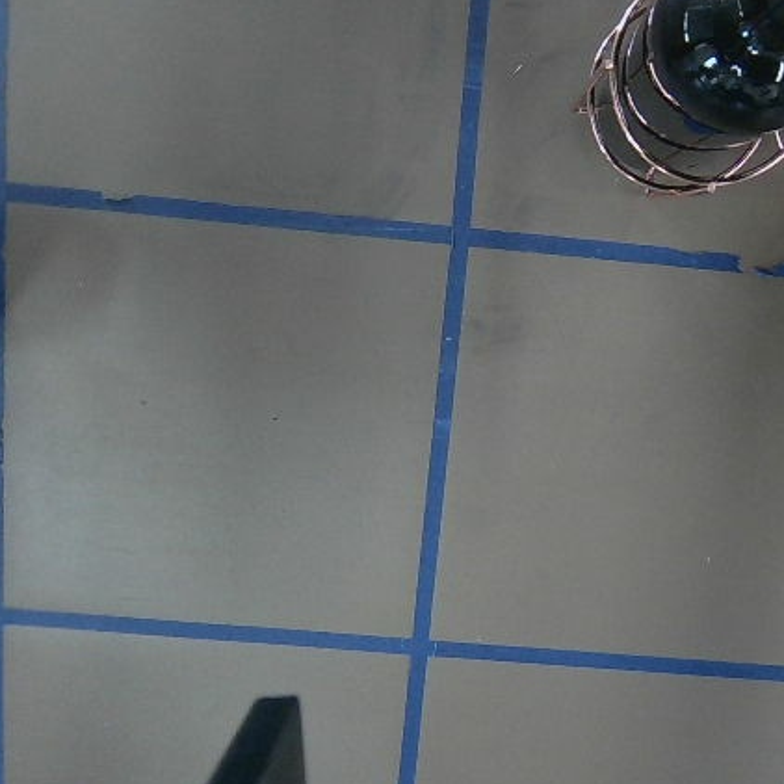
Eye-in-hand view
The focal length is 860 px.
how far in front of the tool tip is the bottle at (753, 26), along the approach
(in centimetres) 12.9 centimetres
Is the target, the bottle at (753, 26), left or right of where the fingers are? right
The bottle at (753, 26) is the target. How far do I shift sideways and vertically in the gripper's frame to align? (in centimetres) right: 7.0 centimetres; up: 16.5 centimetres
